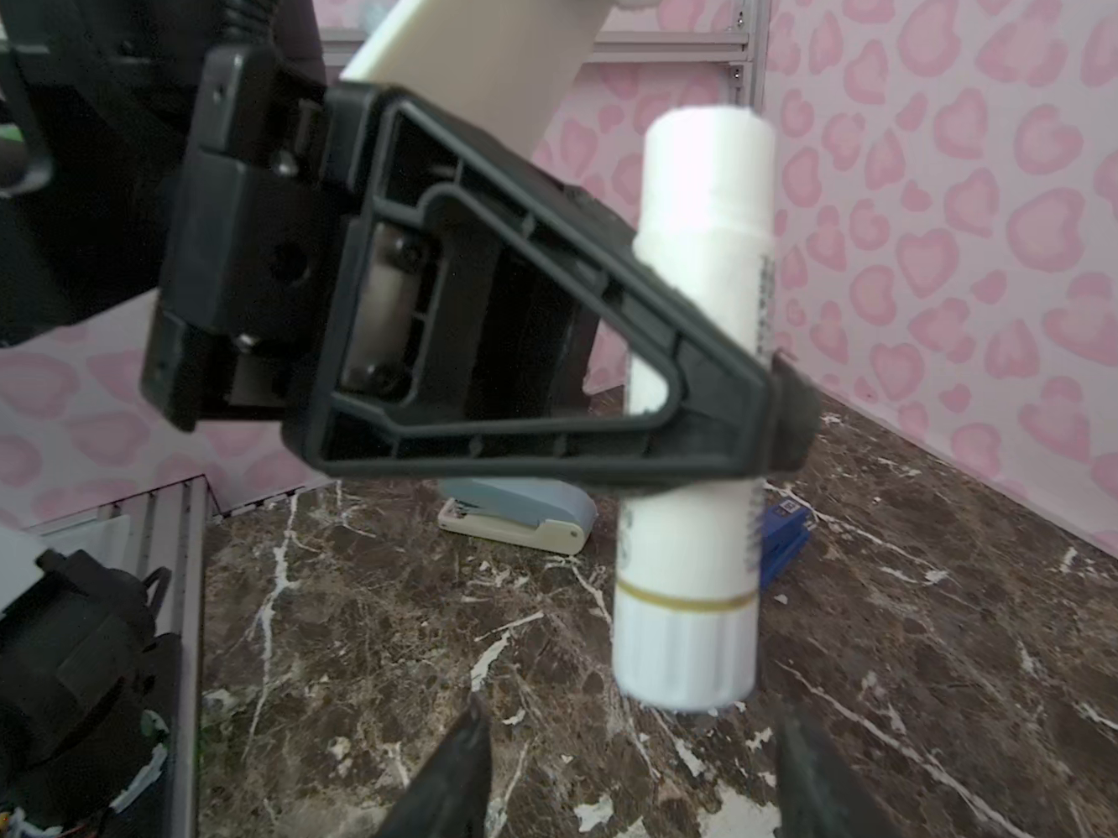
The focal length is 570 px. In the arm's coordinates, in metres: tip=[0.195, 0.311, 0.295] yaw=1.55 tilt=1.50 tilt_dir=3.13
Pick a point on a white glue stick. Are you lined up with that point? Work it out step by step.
White glue stick: at (692, 554)
Where the gripper would land if lowered vertically: (622, 696)
Gap right in the image ~ 0.012 m
Gap up in the image ~ 0.008 m
Image right, in the arm's axes = (cos(yaw), sin(yaw)) = (cos(1.55), sin(1.55)) = (0.021, 1.000)
Image up, in the arm's axes = (-sin(yaw), cos(yaw)) = (-1.000, 0.021)
Move = gap right * image right + gap up * image up = 0.012 * (0.021, 1.000) + 0.008 * (-1.000, 0.021) = (-0.008, 0.012) m
Goal = tip + move = (0.195, 0.311) + (-0.008, 0.012) = (0.187, 0.323) m
Distance to move = sqrt((-0.008)**2 + 0.012**2) = 0.014 m
Lined up (within 0.02 m)? 0.014 < 0.02, so yes
